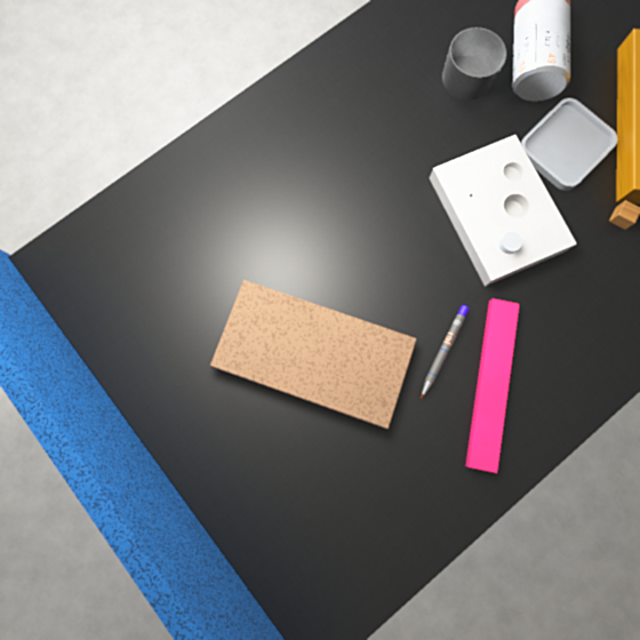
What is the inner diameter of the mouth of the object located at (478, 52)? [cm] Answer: 7
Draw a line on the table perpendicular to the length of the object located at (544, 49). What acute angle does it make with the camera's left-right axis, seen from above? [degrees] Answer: 6
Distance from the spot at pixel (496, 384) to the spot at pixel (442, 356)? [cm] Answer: 7
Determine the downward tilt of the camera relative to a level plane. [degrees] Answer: 79
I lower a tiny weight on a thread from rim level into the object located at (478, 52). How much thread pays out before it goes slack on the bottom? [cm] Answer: 5
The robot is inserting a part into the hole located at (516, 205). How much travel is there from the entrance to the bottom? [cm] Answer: 2
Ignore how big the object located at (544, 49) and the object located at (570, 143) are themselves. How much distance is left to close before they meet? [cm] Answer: 1
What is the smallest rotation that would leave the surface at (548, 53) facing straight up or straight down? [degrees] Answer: 9
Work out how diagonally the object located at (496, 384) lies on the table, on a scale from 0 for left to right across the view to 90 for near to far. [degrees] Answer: 78
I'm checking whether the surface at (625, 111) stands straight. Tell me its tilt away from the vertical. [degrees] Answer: 0
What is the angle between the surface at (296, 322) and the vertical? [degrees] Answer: 90
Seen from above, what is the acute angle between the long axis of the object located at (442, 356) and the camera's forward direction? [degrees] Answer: 28
